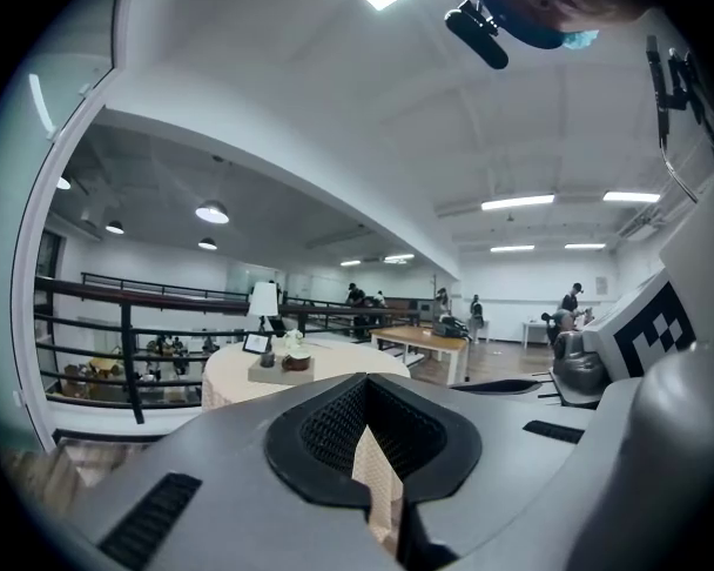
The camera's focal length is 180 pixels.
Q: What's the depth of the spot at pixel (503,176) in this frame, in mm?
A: 2435 mm
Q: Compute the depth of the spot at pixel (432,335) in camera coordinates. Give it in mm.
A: 1840 mm
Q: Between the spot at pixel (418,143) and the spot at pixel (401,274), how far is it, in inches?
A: 163.9 in
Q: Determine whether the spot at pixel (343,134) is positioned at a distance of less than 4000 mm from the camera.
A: Yes
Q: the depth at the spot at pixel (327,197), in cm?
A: 173.9 cm
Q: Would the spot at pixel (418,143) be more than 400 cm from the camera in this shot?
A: No
